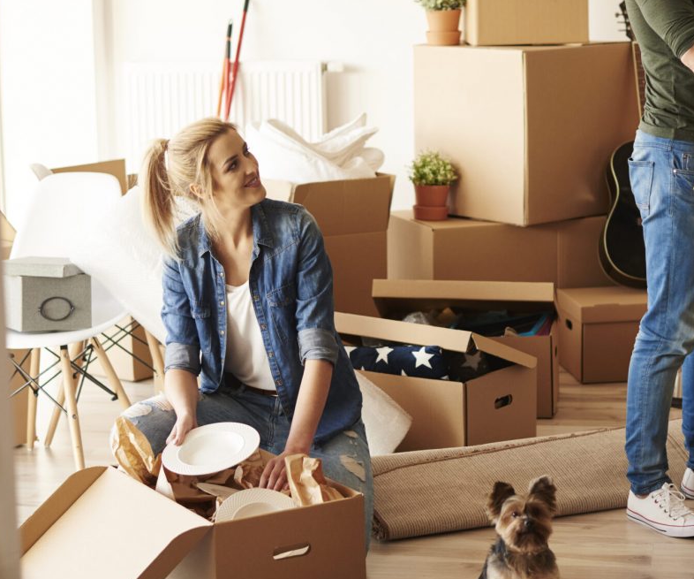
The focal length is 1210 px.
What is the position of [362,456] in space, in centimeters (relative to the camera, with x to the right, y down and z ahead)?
(3, 34, 246)

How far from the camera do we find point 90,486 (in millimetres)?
2312

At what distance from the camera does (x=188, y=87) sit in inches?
191

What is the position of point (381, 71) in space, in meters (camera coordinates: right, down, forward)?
(0.14, -0.87, 4.78)

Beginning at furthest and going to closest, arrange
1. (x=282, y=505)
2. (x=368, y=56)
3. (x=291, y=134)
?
1. (x=368, y=56)
2. (x=291, y=134)
3. (x=282, y=505)

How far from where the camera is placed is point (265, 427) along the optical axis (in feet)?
8.27

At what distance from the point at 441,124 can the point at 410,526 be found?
5.96ft

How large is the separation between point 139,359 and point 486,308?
1027 mm

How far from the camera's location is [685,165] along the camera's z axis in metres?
2.31

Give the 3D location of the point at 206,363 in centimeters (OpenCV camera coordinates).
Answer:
(-29, 15, 252)

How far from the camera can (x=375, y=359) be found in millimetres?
2995

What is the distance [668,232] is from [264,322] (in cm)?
82

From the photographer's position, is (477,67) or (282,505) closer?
(282,505)

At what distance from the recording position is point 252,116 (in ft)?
15.9

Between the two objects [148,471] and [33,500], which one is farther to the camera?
[33,500]

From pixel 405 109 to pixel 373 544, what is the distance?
8.51 ft

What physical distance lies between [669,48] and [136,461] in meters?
1.29

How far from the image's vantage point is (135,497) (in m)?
2.20

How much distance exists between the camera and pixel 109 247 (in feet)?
9.90

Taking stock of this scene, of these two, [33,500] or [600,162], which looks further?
[600,162]

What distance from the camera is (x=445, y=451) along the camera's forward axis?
282 cm

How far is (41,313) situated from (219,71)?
2118 mm

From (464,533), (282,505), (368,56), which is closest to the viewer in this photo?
(282,505)
